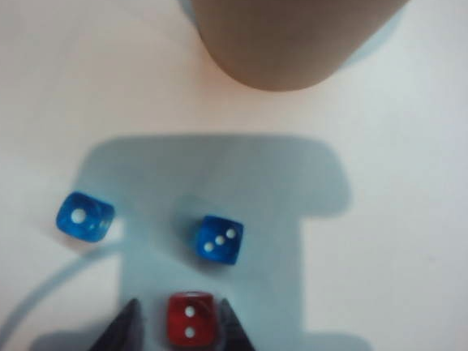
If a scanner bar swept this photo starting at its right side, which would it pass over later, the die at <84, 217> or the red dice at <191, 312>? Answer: the die
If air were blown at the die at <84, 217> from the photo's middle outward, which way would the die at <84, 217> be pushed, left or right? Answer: left
